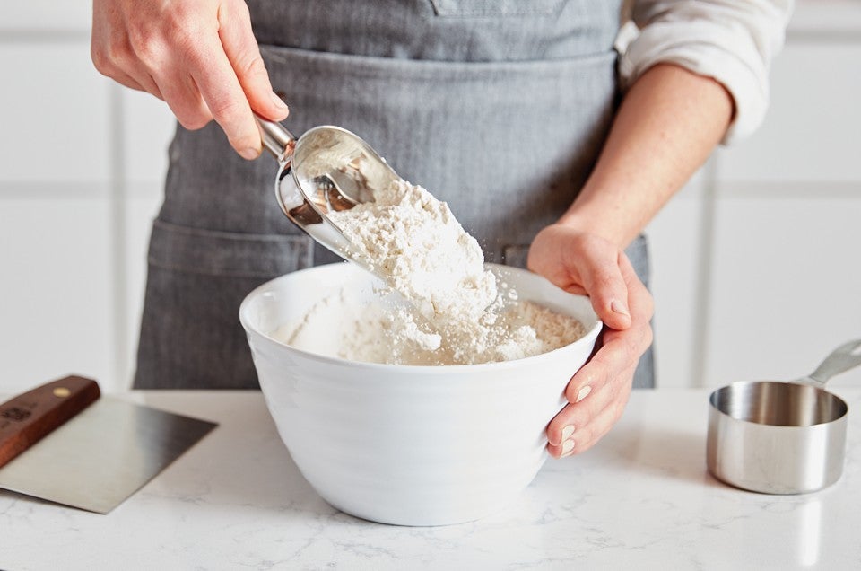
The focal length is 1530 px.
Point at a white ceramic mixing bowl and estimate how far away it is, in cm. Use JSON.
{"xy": [409, 408], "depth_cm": 83.9}
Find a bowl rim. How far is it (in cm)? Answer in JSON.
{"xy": [400, 366], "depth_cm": 82.4}
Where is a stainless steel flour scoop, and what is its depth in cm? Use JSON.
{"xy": [324, 180], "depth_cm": 94.3}
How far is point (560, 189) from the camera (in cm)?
117.1
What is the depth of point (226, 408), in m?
1.04
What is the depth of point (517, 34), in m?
1.13
